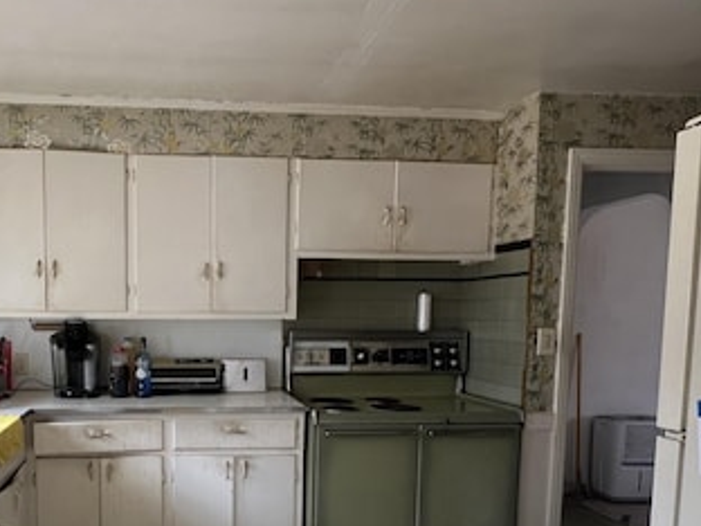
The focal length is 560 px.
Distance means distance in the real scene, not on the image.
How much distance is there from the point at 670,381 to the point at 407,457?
1.60 metres

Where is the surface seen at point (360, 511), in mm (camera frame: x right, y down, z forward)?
(40, 1154, 2522)

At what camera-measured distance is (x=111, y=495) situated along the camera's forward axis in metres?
2.22

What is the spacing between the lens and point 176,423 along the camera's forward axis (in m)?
2.36

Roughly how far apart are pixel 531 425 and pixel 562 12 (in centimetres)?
169

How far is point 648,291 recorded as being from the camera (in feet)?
15.2

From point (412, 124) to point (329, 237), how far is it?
69 cm

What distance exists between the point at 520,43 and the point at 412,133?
72 cm

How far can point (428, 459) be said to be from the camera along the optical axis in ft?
8.62

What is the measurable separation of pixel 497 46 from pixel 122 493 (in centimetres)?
236

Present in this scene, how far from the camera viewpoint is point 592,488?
4290 mm

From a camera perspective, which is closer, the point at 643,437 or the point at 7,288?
the point at 7,288

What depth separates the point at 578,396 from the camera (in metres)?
4.43

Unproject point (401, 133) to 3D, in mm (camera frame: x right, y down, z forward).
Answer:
(193, -598, 3097)

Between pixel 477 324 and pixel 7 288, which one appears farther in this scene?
pixel 477 324

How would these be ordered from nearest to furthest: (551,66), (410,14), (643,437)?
(410,14), (551,66), (643,437)

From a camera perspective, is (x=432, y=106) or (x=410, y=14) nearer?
(x=410, y=14)

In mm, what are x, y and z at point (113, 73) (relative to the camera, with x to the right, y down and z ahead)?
(-1028, -796, 2416)

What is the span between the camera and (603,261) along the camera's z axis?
14.9ft

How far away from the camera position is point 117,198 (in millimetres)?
2602

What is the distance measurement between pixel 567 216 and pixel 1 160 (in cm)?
263

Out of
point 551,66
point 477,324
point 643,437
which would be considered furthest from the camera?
point 643,437

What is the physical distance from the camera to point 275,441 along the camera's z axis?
2.49 meters
